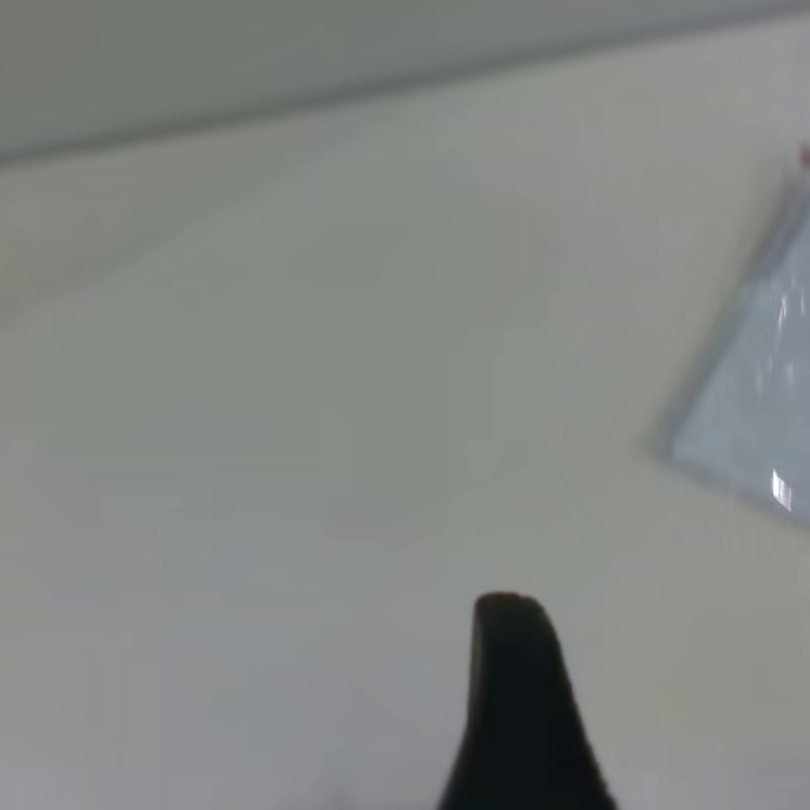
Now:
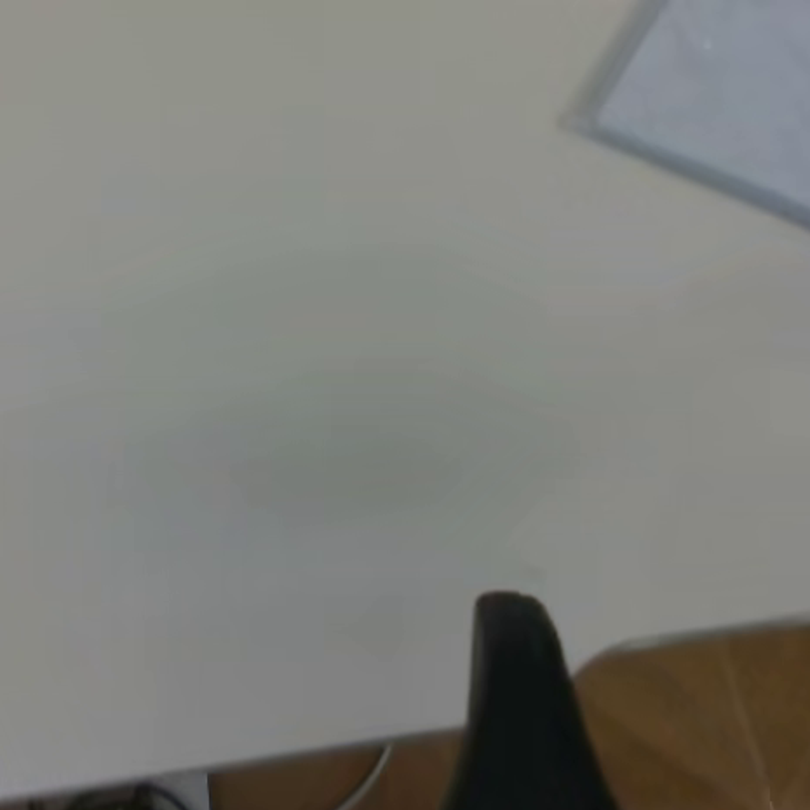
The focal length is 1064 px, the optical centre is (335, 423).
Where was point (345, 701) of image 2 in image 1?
out of view
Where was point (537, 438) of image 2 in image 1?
[628, 772]
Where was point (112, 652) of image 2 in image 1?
out of view
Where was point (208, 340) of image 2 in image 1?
[353, 678]
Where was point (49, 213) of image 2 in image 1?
[217, 558]
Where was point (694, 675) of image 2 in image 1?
hidden
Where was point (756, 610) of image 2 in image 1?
out of view
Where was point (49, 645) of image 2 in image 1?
out of view
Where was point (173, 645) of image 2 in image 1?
out of view
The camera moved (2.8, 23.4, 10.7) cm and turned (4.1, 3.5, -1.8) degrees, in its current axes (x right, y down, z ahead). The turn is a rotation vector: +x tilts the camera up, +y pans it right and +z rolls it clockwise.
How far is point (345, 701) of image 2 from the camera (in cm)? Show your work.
Same point in image 1: out of view, so can't triangulate
Estimated depth ≈ 43.9 cm
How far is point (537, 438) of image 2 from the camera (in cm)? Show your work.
Same point in image 1: (628, 772)
Lens distortion: small
Corrected for the turn = (628, 772) rotated by (-4.1, -3.5, 1.8) degrees = (554, 861)
Disparity in y = 861 - 438 = 423 px
Pixels from centre = 861 - 423 = 438 px
Depth = (focal length × move down - pixels from centre × move ahead) / disparity = (1064 × 23.4 - 438 × 10.7) / 423 = (24897.6 - 4686.6) / 423 = 20211 / 423 = 47.8 cm
